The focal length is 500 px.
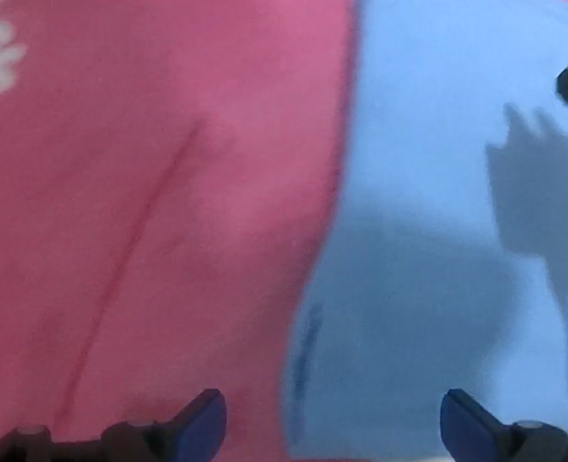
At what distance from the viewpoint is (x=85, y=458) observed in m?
0.082

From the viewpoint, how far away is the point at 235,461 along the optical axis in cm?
15.6

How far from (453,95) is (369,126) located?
4.4cm

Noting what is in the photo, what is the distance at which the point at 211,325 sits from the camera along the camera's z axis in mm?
165

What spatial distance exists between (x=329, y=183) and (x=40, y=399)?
12.8 cm

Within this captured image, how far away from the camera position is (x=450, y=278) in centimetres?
18.4

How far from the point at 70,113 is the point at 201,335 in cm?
9.4

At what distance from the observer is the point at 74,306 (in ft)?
0.517

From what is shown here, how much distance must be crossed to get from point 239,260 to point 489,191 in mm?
106

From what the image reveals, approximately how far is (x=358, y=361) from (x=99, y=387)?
0.296 ft

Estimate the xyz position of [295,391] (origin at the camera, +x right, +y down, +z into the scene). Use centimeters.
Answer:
(0.4, 5.5, 16.5)

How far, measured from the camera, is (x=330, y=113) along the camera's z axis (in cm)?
19.0

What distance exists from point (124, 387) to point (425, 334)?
10.9 centimetres

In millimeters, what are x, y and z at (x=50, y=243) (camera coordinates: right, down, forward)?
(-81, 3, 160)

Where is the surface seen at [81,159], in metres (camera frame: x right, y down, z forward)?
(-0.072, -0.026, 0.167)

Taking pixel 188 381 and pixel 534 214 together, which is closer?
pixel 188 381

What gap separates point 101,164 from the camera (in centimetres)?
16.9

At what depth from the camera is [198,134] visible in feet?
0.584

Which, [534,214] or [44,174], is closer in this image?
[44,174]

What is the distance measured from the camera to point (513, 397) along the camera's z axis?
0.178m
